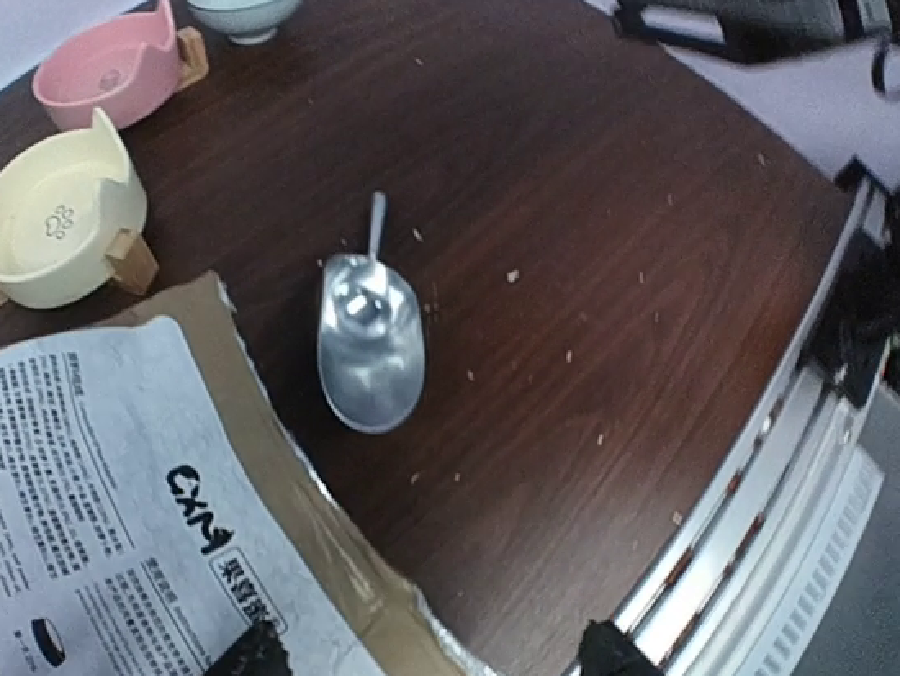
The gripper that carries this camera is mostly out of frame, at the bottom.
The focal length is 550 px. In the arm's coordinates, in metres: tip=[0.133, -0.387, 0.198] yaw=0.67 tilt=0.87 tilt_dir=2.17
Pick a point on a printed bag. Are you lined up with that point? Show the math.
Printed bag: at (54, 500)
Where the gripper would land, going straight down: (406, 629)
Offset right in the image ≈ -0.139 m
Offset up in the image ≈ 0.035 m
Image right, in the arm's axes = (cos(yaw), sin(yaw)) = (cos(0.67), sin(0.67)) = (0.784, 0.621)
Image up, in the arm's axes = (-sin(yaw), cos(yaw)) = (-0.621, 0.784)
Move = offset right × image right + offset up × image up = -0.139 × (0.784, 0.621) + 0.035 × (-0.621, 0.784) = (-0.131, -0.059) m
Target = tip + move = (0.133, -0.387) + (-0.131, -0.059) = (0.002, -0.446) m
Length of the move = √((-0.131)² + (-0.059)²) = 0.144 m
Lined up (within 0.02 m)? 0.144 ≥ 0.02, so no
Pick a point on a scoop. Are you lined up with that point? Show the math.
Scoop: at (370, 351)
Where the gripper would land, going straight down: (406, 629)
Offset right in the image ≈ -0.019 m
Offset up in the image ≈ 0.129 m
Image right, in the arm's axes = (cos(yaw), sin(yaw)) = (cos(0.67), sin(0.67)) = (0.784, 0.621)
Image up, in the arm's axes = (-sin(yaw), cos(yaw)) = (-0.621, 0.784)
Move = offset right × image right + offset up × image up = -0.019 × (0.784, 0.621) + 0.129 × (-0.621, 0.784) = (-0.095, 0.089) m
Target = tip + move = (0.133, -0.387) + (-0.095, 0.089) = (0.038, -0.298) m
Length of the move = √((-0.095)² + 0.089²) = 0.130 m
Lined up (within 0.02 m)? 0.130 ≥ 0.02, so no
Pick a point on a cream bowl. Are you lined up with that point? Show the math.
Cream bowl: at (54, 220)
Where the gripper would land, going straight down: (406, 629)
Offset right in the image ≈ -0.251 m
Offset up in the image ≈ 0.231 m
Image right, in the arm's axes = (cos(yaw), sin(yaw)) = (cos(0.67), sin(0.67)) = (0.784, 0.621)
Image up, in the arm's axes = (-sin(yaw), cos(yaw)) = (-0.621, 0.784)
Move = offset right × image right + offset up × image up = -0.251 × (0.784, 0.621) + 0.231 × (-0.621, 0.784) = (-0.340, 0.025) m
Target = tip + move = (0.133, -0.387) + (-0.340, 0.025) = (-0.207, -0.362) m
Length of the move = √((-0.340)² + 0.025²) = 0.341 m
Lined up (within 0.02 m)? 0.341 ≥ 0.02, so no
